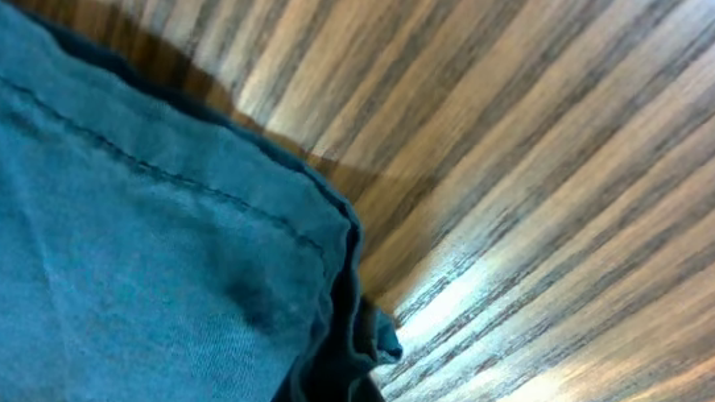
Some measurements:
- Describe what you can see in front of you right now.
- A piece of blue-teal fabric with a stitched edge lies on a striped brown wood-grain surface. The cloth is bunched up near the bottom of the view, and a bright patch of light reflects off the surface beside it.
- Estimate the distance from the camera to the surface at (435, 203). No need to be exact. Don't use digits.
- seventy-three millimetres
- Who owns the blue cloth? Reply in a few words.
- Can't tell from the photo.
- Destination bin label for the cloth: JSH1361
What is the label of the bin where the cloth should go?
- The cloth should go in the bin labelled JSH1361.
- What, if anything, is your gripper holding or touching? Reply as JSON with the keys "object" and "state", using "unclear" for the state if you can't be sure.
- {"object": "blue cloth", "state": "unclear"}
